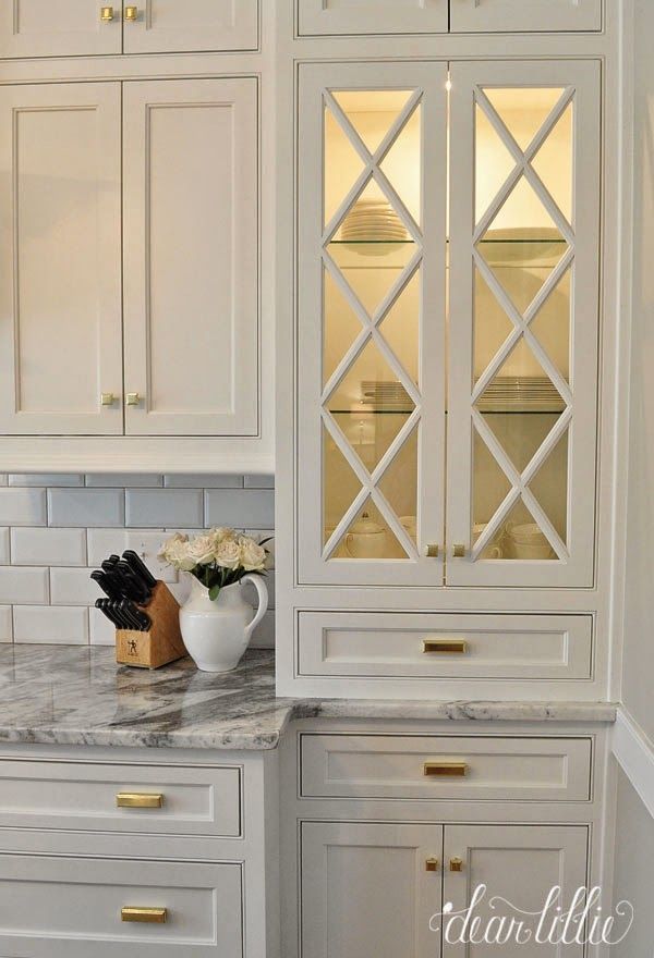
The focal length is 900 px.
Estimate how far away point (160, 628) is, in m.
2.22
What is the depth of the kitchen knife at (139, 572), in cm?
221.5
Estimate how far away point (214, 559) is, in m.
2.10
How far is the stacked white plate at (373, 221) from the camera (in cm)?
191.5
